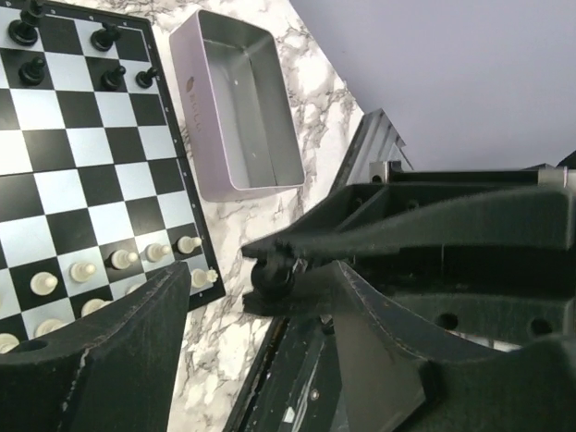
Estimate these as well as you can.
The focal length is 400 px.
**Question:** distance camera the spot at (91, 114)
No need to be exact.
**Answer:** That's 33 cm.

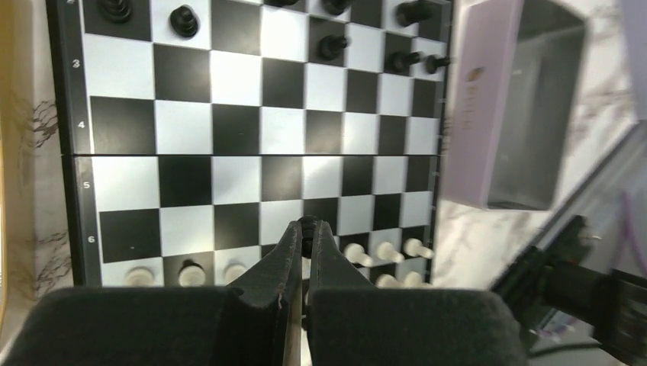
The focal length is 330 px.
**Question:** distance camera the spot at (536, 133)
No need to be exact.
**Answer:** That's 36 cm.

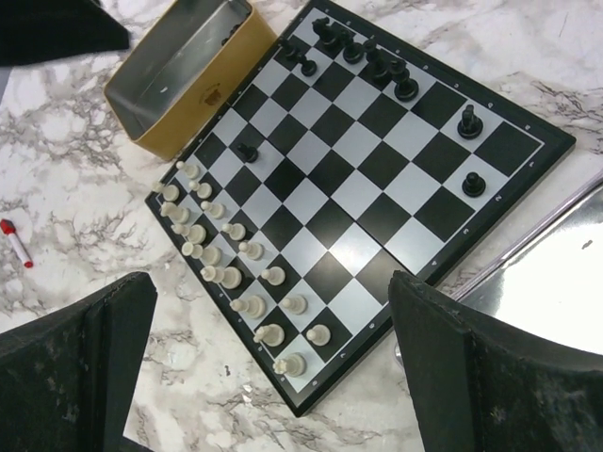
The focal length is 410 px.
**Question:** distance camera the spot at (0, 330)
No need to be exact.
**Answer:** That's 53 cm.

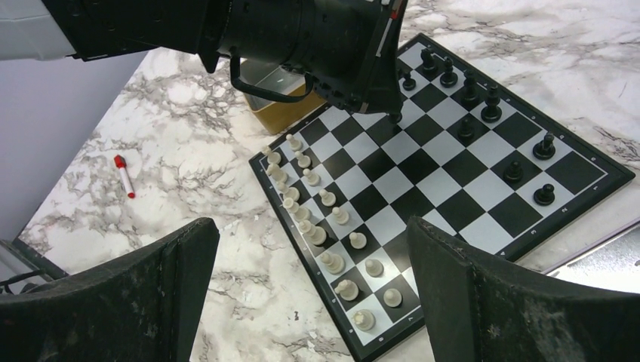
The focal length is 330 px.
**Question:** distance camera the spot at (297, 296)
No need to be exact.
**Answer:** That's 35 cm.

